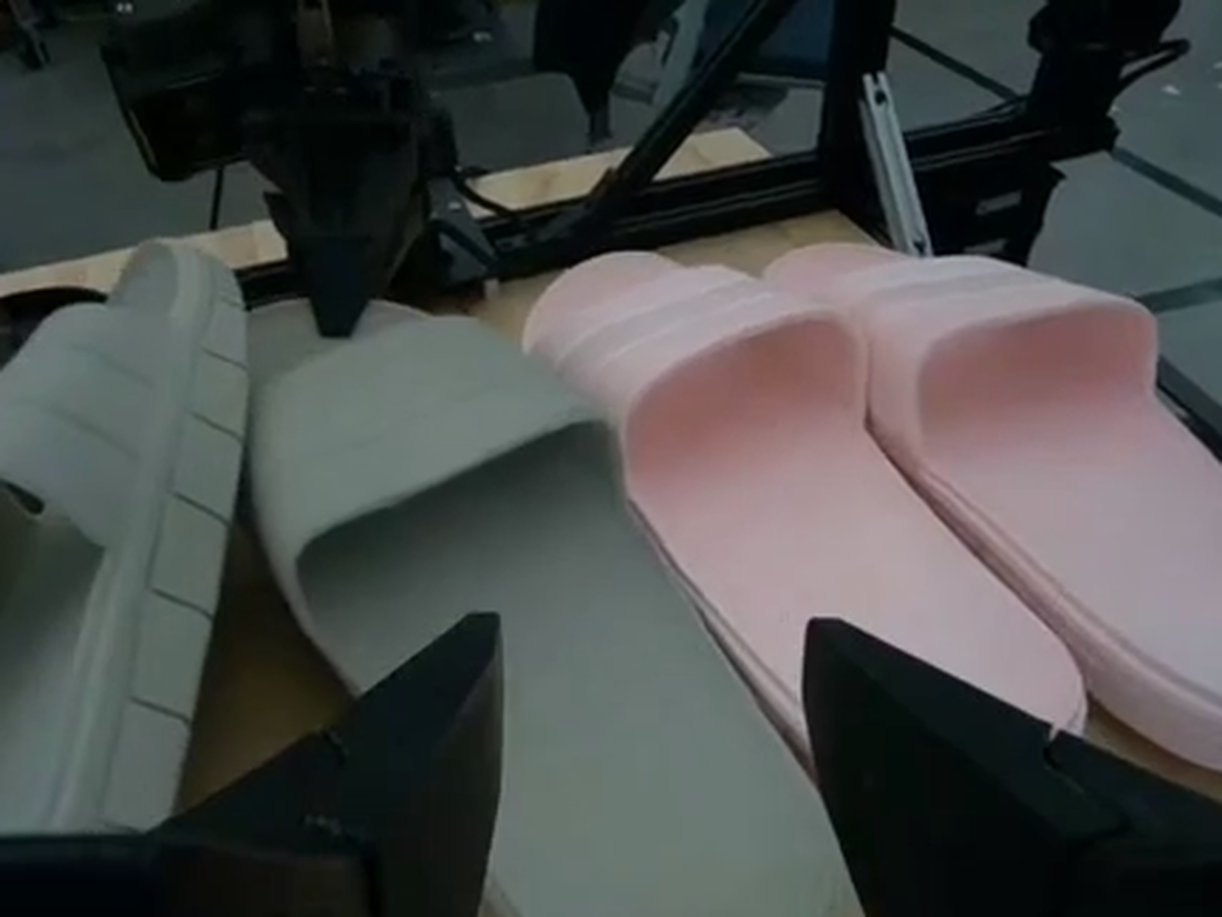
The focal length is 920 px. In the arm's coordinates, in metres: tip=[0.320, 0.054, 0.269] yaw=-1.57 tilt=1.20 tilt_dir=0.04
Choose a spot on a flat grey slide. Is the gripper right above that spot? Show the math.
Flat grey slide: pixel (371, 366)
Going straight down, the gripper lands: below the picture
Offset right in the picture ≈ -0.088 m
Offset up in the picture ≈ 0.198 m
Picture right, in the arm's axes = (cos(yaw), sin(yaw)) = (cos(-1.57), sin(-1.57)) = (0.001, -1.000)
Picture up, in the arm's axes = (-sin(yaw), cos(yaw)) = (1.000, 0.001)
Move = offset right · picture right + offset up · picture up = -0.088 · (0.001, -1.000) + 0.198 · (1.000, 0.001) = (0.198, 0.088) m
New position = tip + move = (0.320, 0.054) + (0.198, 0.088) = (0.518, 0.142) m
Length of the move = √(0.198² + 0.088²) = 0.217 m
Lined up (within 0.02 m)? 0.217 ≥ 0.02, so no
